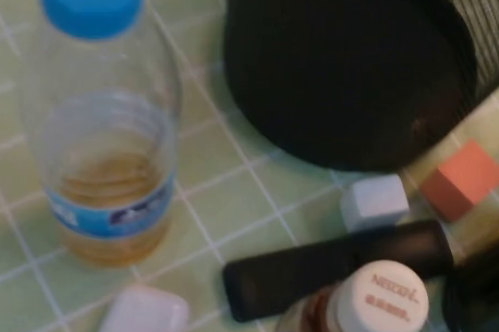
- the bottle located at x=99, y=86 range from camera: 9 in.
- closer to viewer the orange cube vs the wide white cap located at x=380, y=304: The wide white cap.
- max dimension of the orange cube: 2 in.
